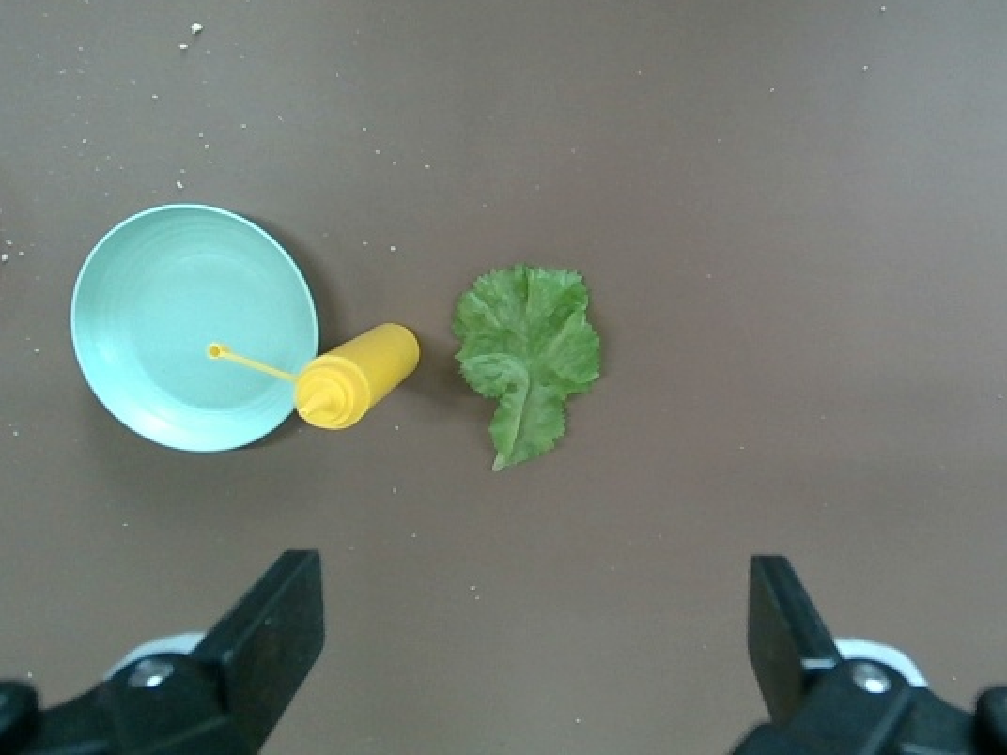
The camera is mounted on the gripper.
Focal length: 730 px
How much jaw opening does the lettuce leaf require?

10.9 cm.

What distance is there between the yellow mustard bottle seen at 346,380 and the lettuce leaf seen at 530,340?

16.6 cm.

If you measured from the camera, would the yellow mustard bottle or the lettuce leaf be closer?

The yellow mustard bottle.

